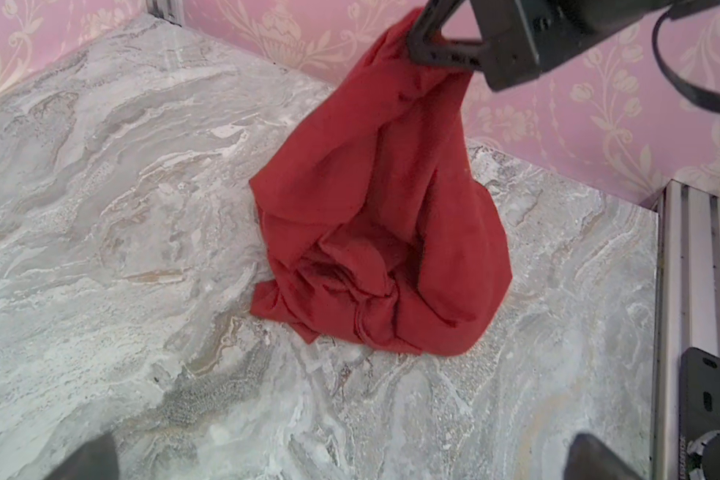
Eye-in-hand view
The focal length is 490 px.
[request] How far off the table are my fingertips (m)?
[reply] approx. 0.261 metres
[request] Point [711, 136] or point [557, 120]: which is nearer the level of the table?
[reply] point [557, 120]
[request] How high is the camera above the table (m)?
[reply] approx. 0.363 metres
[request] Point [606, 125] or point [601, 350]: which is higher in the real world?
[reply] point [606, 125]
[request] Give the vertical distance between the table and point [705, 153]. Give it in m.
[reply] approx. 0.041 metres
